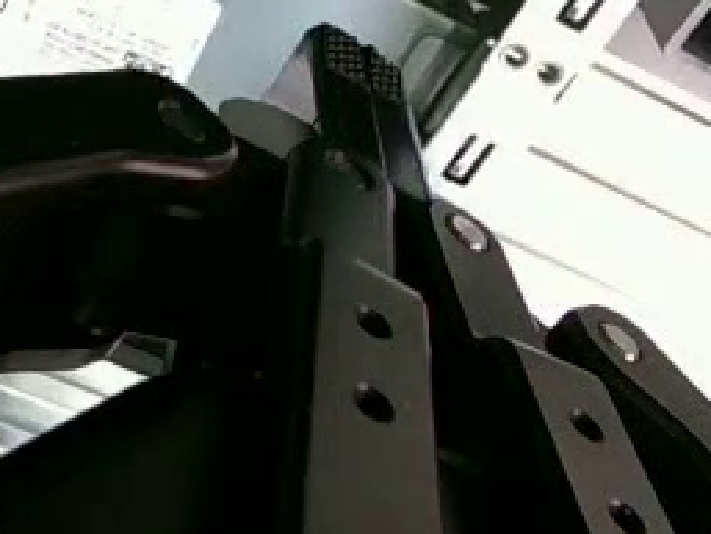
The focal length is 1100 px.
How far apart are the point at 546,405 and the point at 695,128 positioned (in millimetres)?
336

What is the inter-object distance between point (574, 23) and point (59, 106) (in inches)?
4.46

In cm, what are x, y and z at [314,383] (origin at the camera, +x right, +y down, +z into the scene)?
(-0.3, 0.9, 8.3)

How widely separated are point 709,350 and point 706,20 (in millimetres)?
167

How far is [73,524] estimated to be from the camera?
0.073 metres

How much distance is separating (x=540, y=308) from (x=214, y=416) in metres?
0.380

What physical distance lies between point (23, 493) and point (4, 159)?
32 millimetres

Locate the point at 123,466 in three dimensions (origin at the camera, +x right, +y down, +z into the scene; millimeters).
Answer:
(-17, 14, 80)

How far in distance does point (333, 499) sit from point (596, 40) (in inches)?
5.46

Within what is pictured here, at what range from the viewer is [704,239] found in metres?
0.439

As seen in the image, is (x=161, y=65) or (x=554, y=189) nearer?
(x=161, y=65)

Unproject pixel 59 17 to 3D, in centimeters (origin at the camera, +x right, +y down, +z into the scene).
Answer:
(-5.7, -4.8, 20.4)

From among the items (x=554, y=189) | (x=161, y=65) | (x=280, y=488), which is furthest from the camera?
(x=554, y=189)

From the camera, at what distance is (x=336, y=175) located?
0.396ft

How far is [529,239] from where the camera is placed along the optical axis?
437 millimetres

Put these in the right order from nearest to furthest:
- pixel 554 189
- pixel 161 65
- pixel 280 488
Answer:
pixel 280 488
pixel 161 65
pixel 554 189

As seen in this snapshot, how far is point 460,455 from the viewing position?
0.326ft

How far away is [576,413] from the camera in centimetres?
9.7

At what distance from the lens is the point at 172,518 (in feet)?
0.256

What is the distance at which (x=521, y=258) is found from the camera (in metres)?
0.442

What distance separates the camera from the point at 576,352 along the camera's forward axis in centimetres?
11.7
